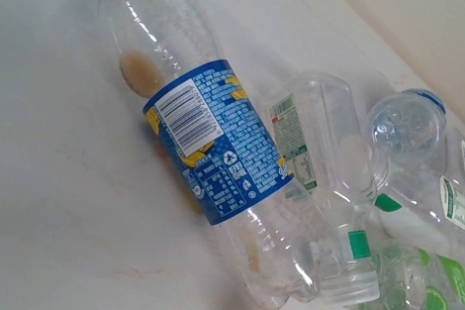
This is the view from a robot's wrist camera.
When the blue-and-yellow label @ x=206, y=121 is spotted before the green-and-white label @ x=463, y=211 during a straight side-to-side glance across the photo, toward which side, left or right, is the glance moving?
right

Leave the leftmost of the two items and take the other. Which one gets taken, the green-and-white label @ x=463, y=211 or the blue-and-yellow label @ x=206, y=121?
the green-and-white label

